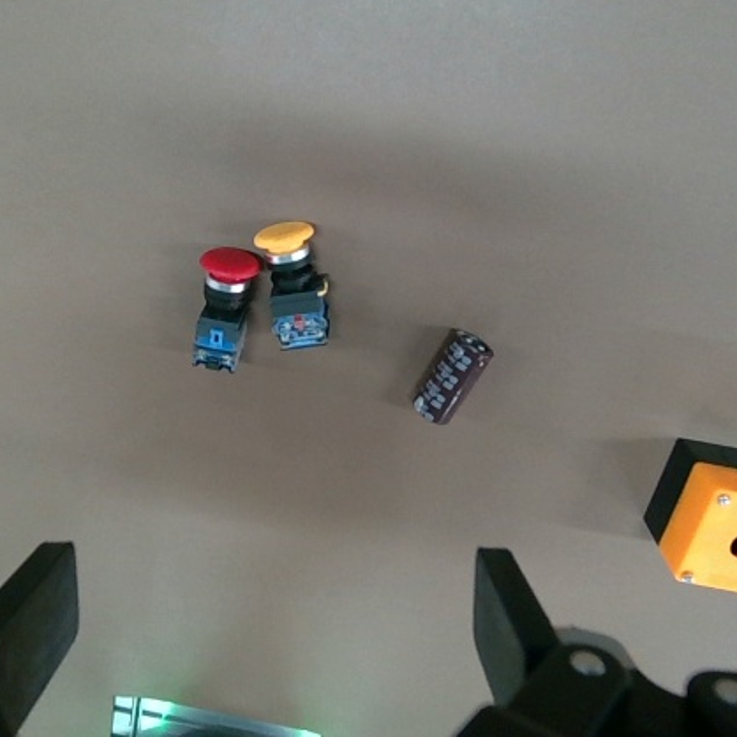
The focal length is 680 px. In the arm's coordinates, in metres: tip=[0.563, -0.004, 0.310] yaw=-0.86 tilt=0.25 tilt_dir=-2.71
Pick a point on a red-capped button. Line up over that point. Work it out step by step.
Red-capped button: pixel (226, 305)
Going straight down, the gripper lands at: (337, 245)
Gap right in the image ≈ -0.071 m
Gap up in the image ≈ -0.033 m
Image right, in the arm's axes = (cos(yaw), sin(yaw)) = (cos(-0.86), sin(-0.86)) = (0.652, -0.758)
Image up, in the arm's axes = (-sin(yaw), cos(yaw)) = (0.758, 0.652)
Move = gap right × image right + gap up × image up = -0.071 × (0.652, -0.758) + (-0.033) × (0.758, 0.652) = (-0.071, 0.032) m
Target = tip + move = (0.563, -0.004) + (-0.071, 0.032) = (0.492, 0.028) m
Length of the move = √((-0.071)² + 0.032²) = 0.078 m
Lined up before moving (within 0.02 m)? 0.078 ≥ 0.02, so no
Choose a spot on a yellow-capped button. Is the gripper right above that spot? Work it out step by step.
Yellow-capped button: pixel (290, 284)
Going straight down, the gripper lands at: (337, 245)
Gap right in the image ≈ -0.029 m
Gap up in the image ≈ -0.020 m
Image right, in the arm's axes = (cos(yaw), sin(yaw)) = (cos(-0.86), sin(-0.86)) = (0.652, -0.758)
Image up, in the arm's axes = (-sin(yaw), cos(yaw)) = (0.758, 0.652)
Move = gap right × image right + gap up × image up = -0.029 × (0.652, -0.758) + (-0.020) × (0.758, 0.652) = (-0.034, 0.009) m
Target = tip + move = (0.563, -0.004) + (-0.034, 0.009) = (0.529, 0.005) m
Length of the move = √((-0.034)² + 0.009²) = 0.035 m
Lined up (within 0.02 m)? 0.035 ≥ 0.02, so no
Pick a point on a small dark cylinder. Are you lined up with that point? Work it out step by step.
Small dark cylinder: pixel (455, 372)
Going straight down, the gripper lands at: (337, 245)
Gap right in the image ≈ 0.080 m
Gap up in the image ≈ -0.081 m
Image right, in the arm's axes = (cos(yaw), sin(yaw)) = (cos(-0.86), sin(-0.86)) = (0.652, -0.758)
Image up, in the arm's axes = (-sin(yaw), cos(yaw)) = (0.758, 0.652)
Move = gap right × image right + gap up × image up = 0.080 × (0.652, -0.758) + (-0.081) × (0.758, 0.652) = (-0.009, -0.113) m
Target = tip + move = (0.563, -0.004) + (-0.009, -0.113) = (0.554, -0.117) m
Length of the move = √((-0.009)² + (-0.113)²) = 0.113 m
Lined up (within 0.02 m)? 0.113 ≥ 0.02, so no
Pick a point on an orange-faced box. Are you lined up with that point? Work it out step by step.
Orange-faced box: pixel (732, 519)
Going straight down, the gripper lands at: (337, 245)
Gap right in the image ≈ 0.260 m
Gap up in the image ≈ -0.168 m
Image right, in the arm's axes = (cos(yaw), sin(yaw)) = (cos(-0.86), sin(-0.86)) = (0.652, -0.758)
Image up, in the arm's axes = (-sin(yaw), cos(yaw)) = (0.758, 0.652)
Move = gap right × image right + gap up × image up = 0.260 × (0.652, -0.758) + (-0.168) × (0.758, 0.652) = (0.042, -0.307) m
Target = tip + move = (0.563, -0.004) + (0.042, -0.307) = (0.605, -0.311) m
Length of the move = √(0.042² + (-0.307)²) = 0.310 m
Lined up (within 0.02 m)? 0.310 ≥ 0.02, so no
